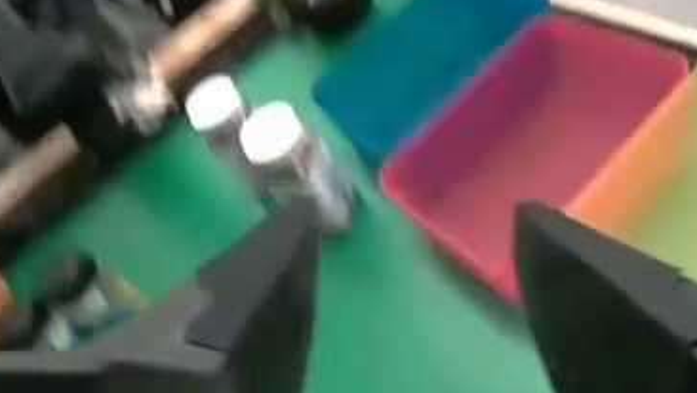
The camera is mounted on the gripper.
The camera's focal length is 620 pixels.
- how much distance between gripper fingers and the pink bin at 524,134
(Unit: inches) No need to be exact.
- approx. 16 inches
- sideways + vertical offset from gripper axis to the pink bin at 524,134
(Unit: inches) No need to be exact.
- 5 inches right / 5 inches down
